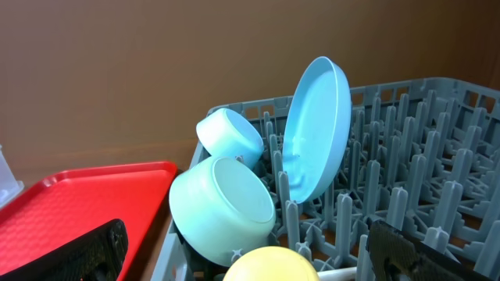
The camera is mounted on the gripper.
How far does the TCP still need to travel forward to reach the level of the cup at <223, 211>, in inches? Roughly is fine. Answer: 4 in
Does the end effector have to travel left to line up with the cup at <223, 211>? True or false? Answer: true
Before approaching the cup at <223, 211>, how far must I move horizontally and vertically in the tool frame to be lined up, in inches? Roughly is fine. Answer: 1 in left, then 3 in down
